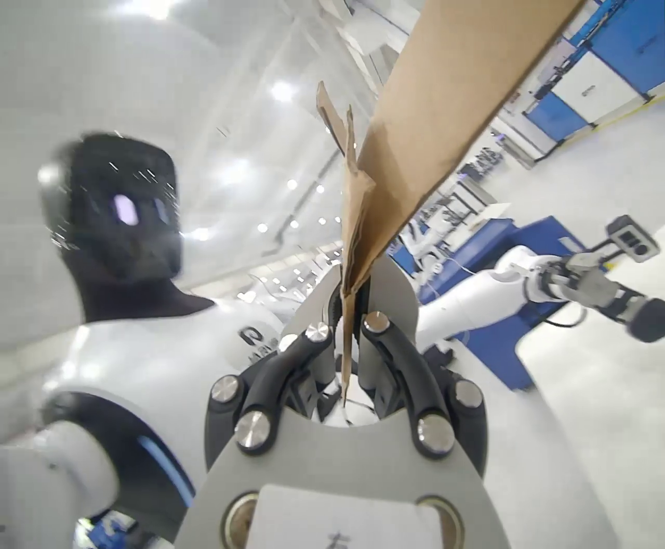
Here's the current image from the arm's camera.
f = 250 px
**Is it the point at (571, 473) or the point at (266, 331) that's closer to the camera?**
The point at (266, 331).

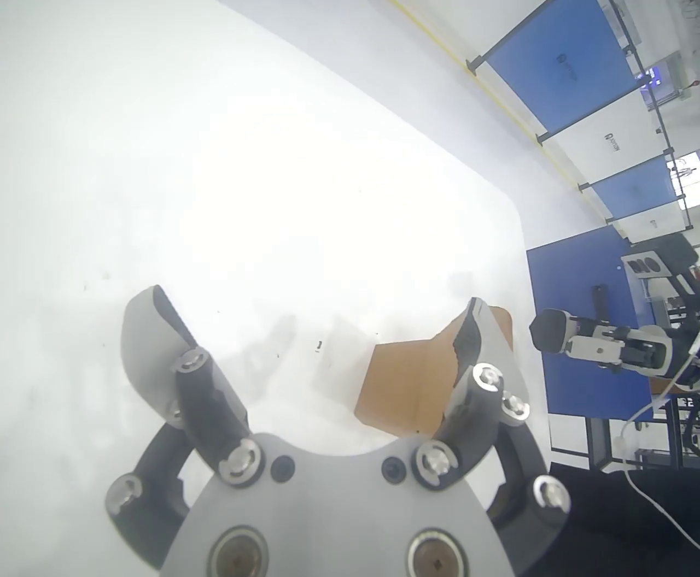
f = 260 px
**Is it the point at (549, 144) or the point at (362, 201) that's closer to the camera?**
The point at (362, 201).

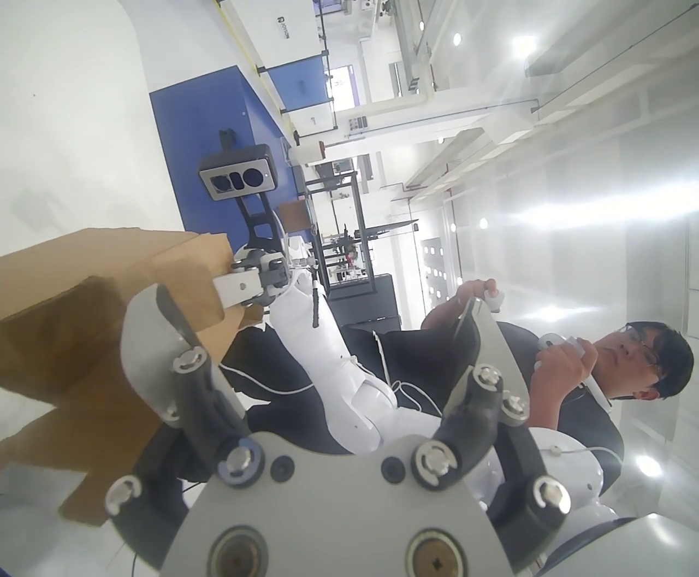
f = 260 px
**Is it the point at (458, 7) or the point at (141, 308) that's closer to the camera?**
The point at (141, 308).

